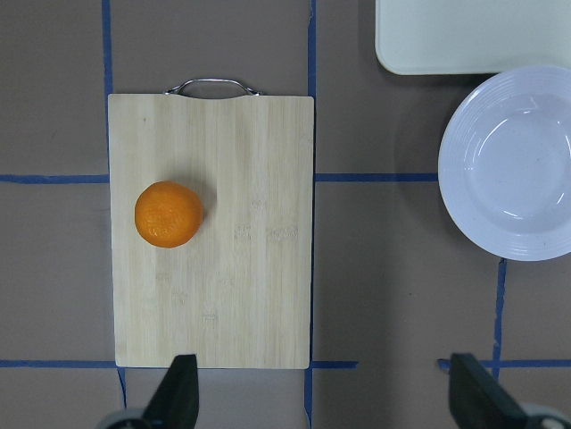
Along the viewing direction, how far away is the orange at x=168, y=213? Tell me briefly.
The distance between the lens and the orange at x=168, y=213 is 43.1 cm.
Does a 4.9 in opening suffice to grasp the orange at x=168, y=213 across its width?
yep
